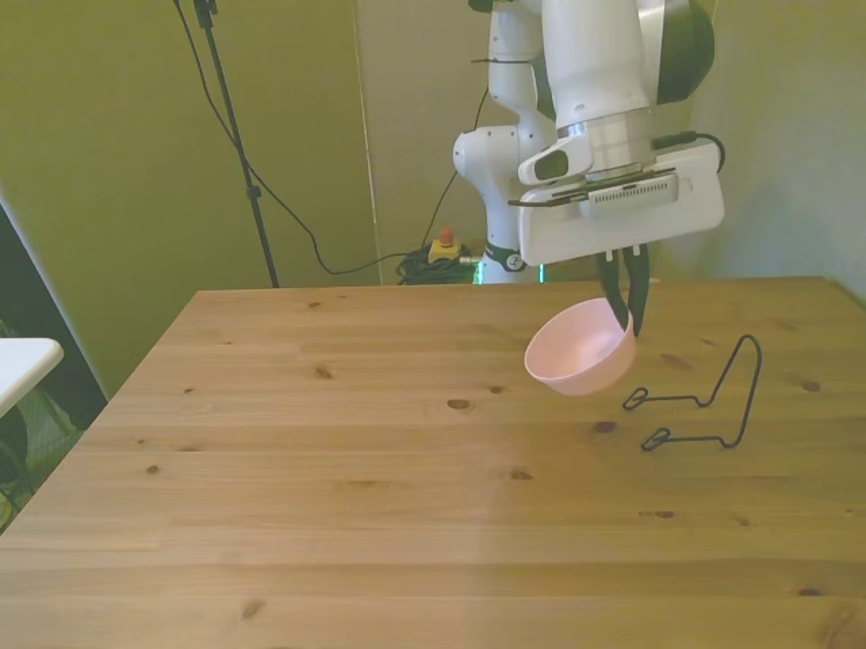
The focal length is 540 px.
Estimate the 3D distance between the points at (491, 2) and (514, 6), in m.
0.038
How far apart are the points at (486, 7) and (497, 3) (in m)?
0.018
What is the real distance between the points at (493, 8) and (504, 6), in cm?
1.8
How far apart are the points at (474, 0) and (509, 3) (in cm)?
5.5
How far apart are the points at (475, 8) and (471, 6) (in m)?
0.008
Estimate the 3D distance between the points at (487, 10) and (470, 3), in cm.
3.0
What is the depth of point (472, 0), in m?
0.846
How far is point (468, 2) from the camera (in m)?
0.858
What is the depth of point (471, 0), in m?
0.848
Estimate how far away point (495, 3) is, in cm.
84.4
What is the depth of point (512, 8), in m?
0.857
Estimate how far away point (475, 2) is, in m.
0.845
